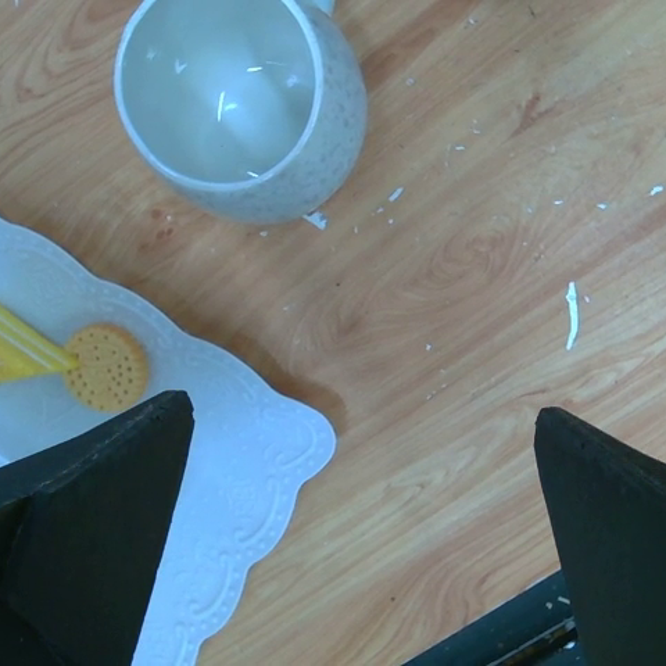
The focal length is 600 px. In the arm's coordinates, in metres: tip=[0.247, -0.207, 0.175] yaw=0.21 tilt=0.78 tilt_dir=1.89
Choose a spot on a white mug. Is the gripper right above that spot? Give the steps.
White mug: pixel (237, 75)
Spot straight below the gripper: (399, 344)
Gap right in the picture ≈ -0.080 m
Gap up in the picture ≈ 0.128 m
Picture right, in the arm's axes = (cos(yaw), sin(yaw)) = (cos(0.21), sin(0.21)) = (0.978, 0.208)
Picture up, in the arm's axes = (-sin(yaw), cos(yaw)) = (-0.208, 0.978)
Move = gap right * picture right + gap up * picture up = -0.080 * (0.978, 0.208) + 0.128 * (-0.208, 0.978) = (-0.105, 0.109) m
Target = tip + move = (0.247, -0.207) + (-0.105, 0.109) = (0.142, -0.098) m
Length of the move = sqrt((-0.105)^2 + 0.109^2) = 0.151 m
Lined up (within 0.02 m)? 0.151 >= 0.02, so no
